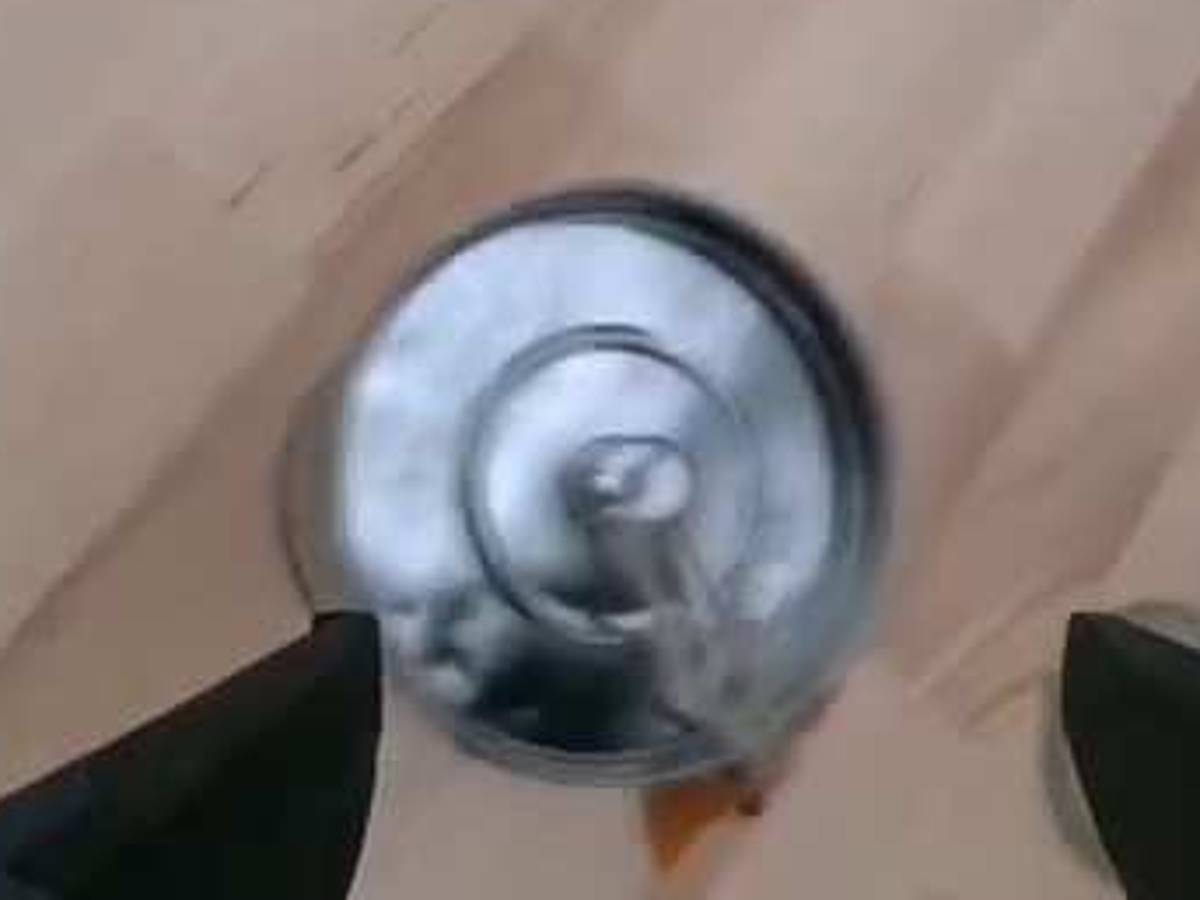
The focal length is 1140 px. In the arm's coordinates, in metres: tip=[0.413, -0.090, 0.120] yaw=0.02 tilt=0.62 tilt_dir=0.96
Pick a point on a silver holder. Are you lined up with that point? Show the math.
Silver holder: pixel (596, 485)
Going straight down, the gripper lands at: (610, 666)
Error right in the picture ≈ -0.003 m
Error up in the picture ≈ 0.023 m
Picture right, in the arm's axes = (cos(yaw), sin(yaw)) = (cos(0.02), sin(0.02)) = (1.000, 0.020)
Picture up, in the arm's axes = (-sin(yaw), cos(yaw)) = (-0.020, 1.000)
Move = error right × picture right + error up × picture up = -0.003 × (1.000, 0.020) + 0.023 × (-0.020, 1.000) = (-0.003, 0.023) m
New position = tip + move = (0.413, -0.090) + (-0.003, 0.023) = (0.410, -0.067) m
Distance to move = √((-0.003)² + 0.023²) = 0.023 m
Lined up (within 0.02 m)? 0.023 ≥ 0.02, so no
